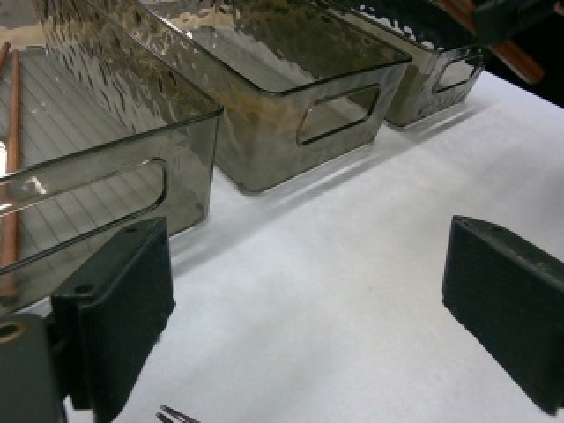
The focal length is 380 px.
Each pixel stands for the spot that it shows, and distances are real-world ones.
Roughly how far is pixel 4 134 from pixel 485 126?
43.8cm

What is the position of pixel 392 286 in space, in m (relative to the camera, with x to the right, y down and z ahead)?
(0.066, 0.045, 0.228)

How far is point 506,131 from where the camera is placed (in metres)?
0.415

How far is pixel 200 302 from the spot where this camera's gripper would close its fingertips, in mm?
104

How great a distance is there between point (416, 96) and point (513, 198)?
121mm

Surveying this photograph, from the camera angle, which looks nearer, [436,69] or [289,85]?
[436,69]

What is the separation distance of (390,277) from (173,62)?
20.0 cm

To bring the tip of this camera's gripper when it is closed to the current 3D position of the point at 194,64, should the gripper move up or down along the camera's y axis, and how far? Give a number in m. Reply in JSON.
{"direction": "up", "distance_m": 0.100}

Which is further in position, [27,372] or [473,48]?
[473,48]

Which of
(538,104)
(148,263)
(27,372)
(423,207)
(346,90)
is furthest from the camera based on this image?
(538,104)

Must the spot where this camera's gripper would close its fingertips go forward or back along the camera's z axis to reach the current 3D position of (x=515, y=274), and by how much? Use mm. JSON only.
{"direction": "back", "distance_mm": 35}

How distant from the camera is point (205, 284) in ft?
0.667

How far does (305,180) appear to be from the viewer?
28.3cm

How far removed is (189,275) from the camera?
0.205m

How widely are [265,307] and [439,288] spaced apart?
110 millimetres

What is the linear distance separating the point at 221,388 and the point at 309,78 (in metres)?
0.298

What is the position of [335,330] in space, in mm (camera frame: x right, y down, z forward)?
(28, 62, 199)

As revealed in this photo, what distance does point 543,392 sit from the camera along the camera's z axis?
2.96 inches

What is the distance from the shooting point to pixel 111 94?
0.898ft

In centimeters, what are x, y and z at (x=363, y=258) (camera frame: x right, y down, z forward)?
(5.1, 2.9, 24.0)

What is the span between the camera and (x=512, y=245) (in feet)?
0.276

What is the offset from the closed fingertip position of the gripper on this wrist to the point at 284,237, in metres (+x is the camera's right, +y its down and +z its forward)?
(-0.007, 0.008, 0.126)

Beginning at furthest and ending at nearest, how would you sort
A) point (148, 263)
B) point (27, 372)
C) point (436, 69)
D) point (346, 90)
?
point (436, 69) → point (346, 90) → point (148, 263) → point (27, 372)

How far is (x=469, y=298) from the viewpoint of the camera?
9.3 cm

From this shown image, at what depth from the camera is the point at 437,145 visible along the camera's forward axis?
36.1 centimetres

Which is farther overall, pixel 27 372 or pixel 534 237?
pixel 534 237

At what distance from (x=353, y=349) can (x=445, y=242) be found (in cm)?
11.6
